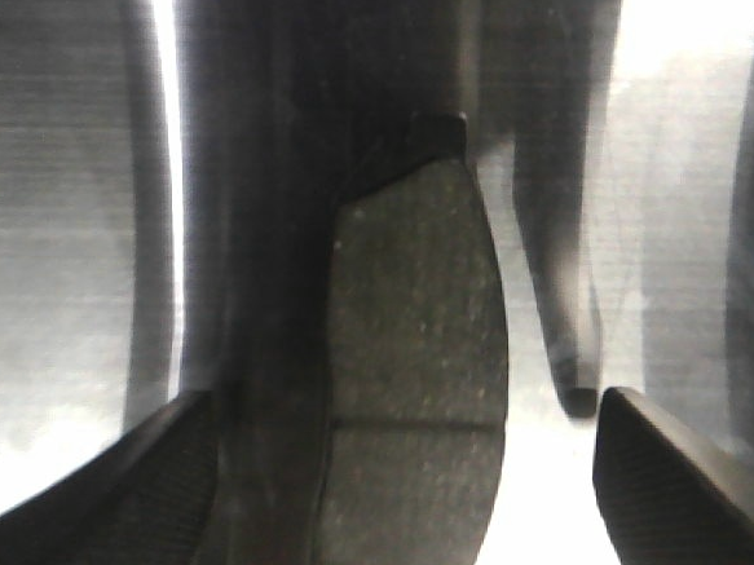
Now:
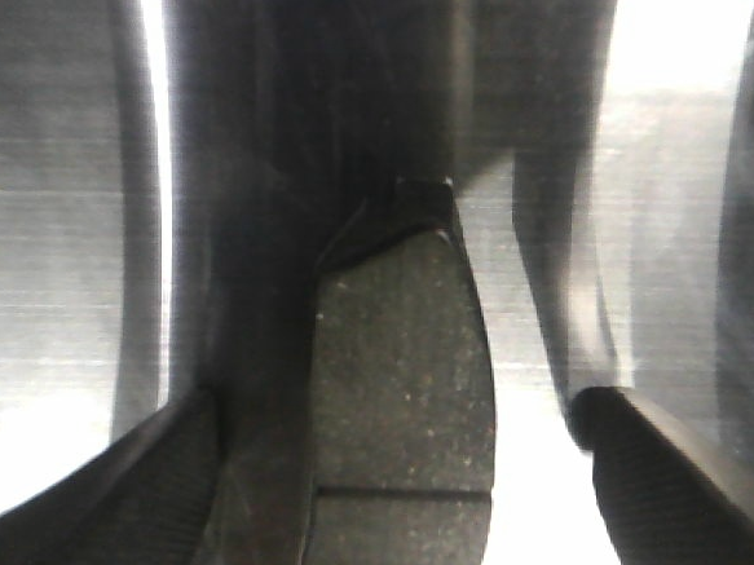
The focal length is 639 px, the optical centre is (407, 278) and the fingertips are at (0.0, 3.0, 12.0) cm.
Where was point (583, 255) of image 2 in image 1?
[594, 190]
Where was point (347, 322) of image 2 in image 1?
[364, 251]
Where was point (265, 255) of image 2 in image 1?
[281, 192]
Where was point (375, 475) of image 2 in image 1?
[390, 406]
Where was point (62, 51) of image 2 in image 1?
out of view
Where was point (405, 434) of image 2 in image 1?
[420, 365]
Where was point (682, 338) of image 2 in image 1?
[691, 275]
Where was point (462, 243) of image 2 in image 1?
[475, 179]
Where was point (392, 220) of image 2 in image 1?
[407, 152]
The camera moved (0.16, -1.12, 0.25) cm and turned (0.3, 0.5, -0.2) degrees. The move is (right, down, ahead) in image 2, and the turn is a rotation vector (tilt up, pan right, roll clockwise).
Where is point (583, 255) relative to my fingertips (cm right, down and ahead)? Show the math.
Same point in image 1: (594, 190)
Lens distortion: small
Corrected for the turn = (594, 190) rotated by (-0.3, -0.5, 0.2) degrees = (588, 194)
Disparity in y = 194 - 255 = -61 px
Pixels from centre = 194 - 278 = -84 px
Depth = (focal length × move down - pixels from centre × move ahead) / disparity = (639 × (-1.12) - (-84) × 0.25) / (-61) = (-715.68 - (-21)) / (-61) = -694.68 / (-61) = 11.4 cm
Right of the camera = (x - centre x) × depth / focal length = (583 - 407) × 11.4 / 639 = 3.1 cm
Down from the camera = (y - centre y) × depth / focal length = (255 - 278) × 11.4 / 639 = -0.4 cm
From the fingertips = (right, down, depth) - fingertips = (3.1, -0.4, 11.4) - (0.0, 3.0, 12.0) = (3.1, -3.4, -0.6) cm
Would the fingertips close on that exact spot? no
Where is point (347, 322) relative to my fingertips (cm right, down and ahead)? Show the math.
Same point in image 1: (364, 251)
Lens distortion: small
Corrected for the turn = (364, 251) rotated by (-0.3, -0.5, 0.2) degrees = (358, 254)
Disparity in y = 254 - 322 = -68 px
Pixels from centre = 254 - 278 = -24 px
Depth = (focal length × move down - pixels from centre × move ahead) / disparity = (639 × (-1.12) - (-24) × 0.25) / (-68) = (-715.68 - (-6)) / (-68) = -709.68 / (-68) = 10.4 cm
Right of the camera = (x - centre x) × depth / focal length = (347 - 407) × 10.4 / 639 = -1.0 cm
Down from the camera = (y - centre y) × depth / focal length = (322 - 278) × 10.4 / 639 = 0.7 cm
From the fingertips = (right, down, depth) - fingertips = (-1.0, 0.7, 10.4) - (0.0, 3.0, 12.0) = (-1.0, -2.3, -1.6) cm
Would the fingertips close on that exact spot? no
